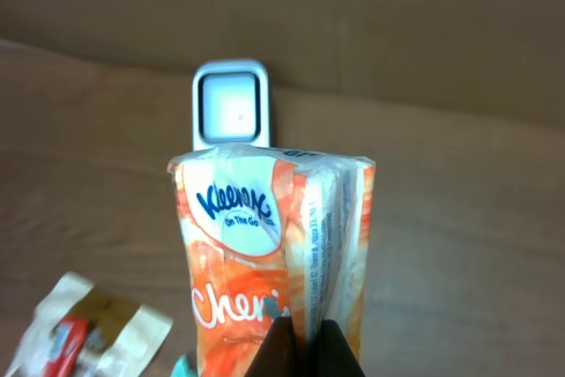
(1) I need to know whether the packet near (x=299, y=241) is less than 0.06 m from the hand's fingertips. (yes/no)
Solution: Yes.
